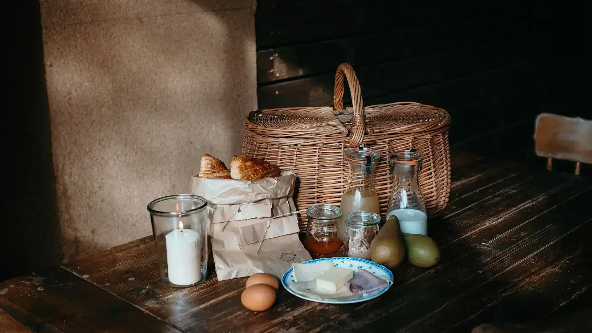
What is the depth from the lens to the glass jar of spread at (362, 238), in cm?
121.8
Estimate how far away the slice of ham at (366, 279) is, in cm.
108.7
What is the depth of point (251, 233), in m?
1.209
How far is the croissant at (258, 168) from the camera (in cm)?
123.8
